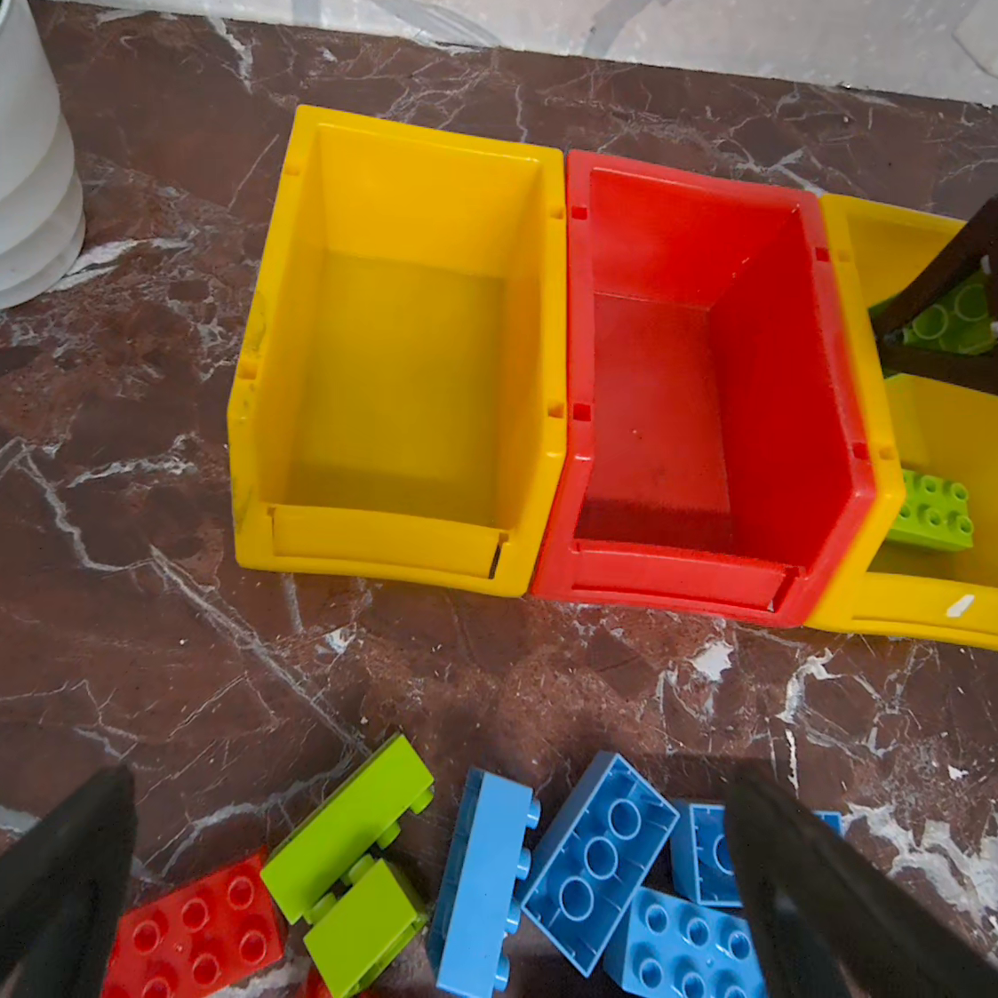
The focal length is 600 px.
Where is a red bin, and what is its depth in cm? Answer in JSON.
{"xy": [719, 484], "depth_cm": 30.6}
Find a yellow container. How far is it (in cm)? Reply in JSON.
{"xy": [399, 429], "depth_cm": 29.7}
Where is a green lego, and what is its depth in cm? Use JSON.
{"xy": [357, 818], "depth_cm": 21.3}
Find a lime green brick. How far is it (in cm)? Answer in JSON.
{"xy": [363, 929], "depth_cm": 18.8}
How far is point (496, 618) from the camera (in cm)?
27.3
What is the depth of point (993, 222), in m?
0.198
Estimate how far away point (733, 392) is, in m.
0.311
